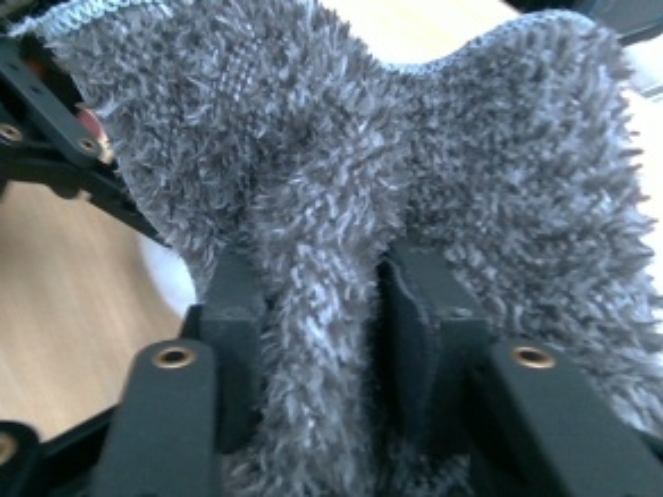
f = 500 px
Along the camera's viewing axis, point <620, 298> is 10 centimetres out.
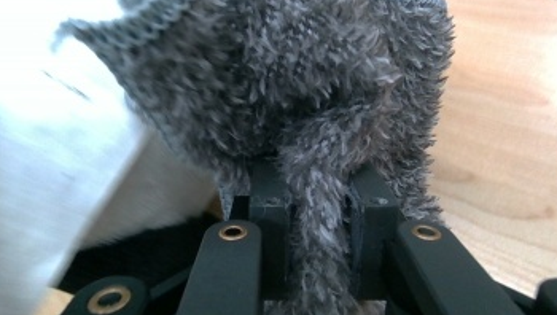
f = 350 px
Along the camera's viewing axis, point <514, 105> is 18 centimetres out.
